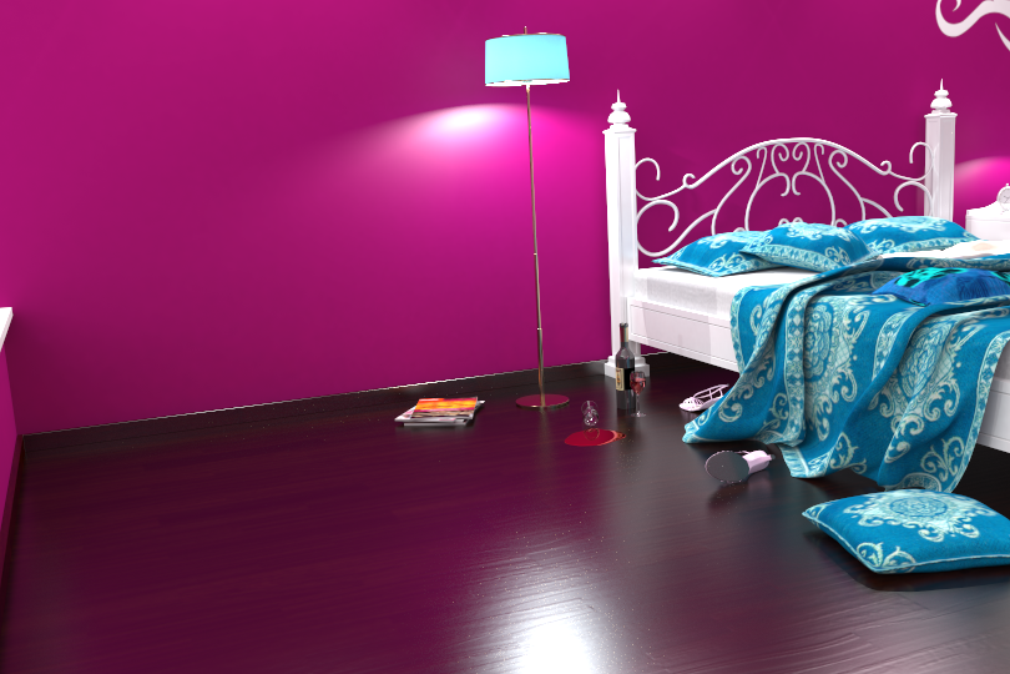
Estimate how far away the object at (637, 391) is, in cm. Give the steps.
Endpoints: (638, 370), (638, 417)
Physical size ≈ 16.3 cm
Apparent size = 417 - 370 = 47 px
Focal length ≈ 1110 px
Depth = focal length × physical size / apparent size = 1110 × 16.3 / 47 = 385.0 cm
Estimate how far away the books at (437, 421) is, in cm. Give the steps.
Endpoints: (404, 422), (470, 421)
Physical size ≈ 24.3 cm
Apparent size = √((470 - 404)² + (422 - 421)²) = 66 px
Depth = focal length × physical size / apparent size = 1110 × 24.3 / 66 = 408.7 cm
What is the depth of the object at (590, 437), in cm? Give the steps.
Endpoints: (565, 439), (624, 436)
Physical size ≈ 19.2 cm
Apparent size = √((624 - 565)² + (439 - 436)²) = 59 px
Depth = focal length × physical size / apparent size = 1110 × 19.2 / 59 = 361.2 cm
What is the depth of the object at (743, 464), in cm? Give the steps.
Endpoints: (705, 466), (768, 464)
Physical size ≈ 18.0 cm
Apparent size = √((768 - 705)² + (466 - 464)²) = 63 px
Depth = focal length × physical size / apparent size = 1110 × 18.0 / 63 = 317.1 cm
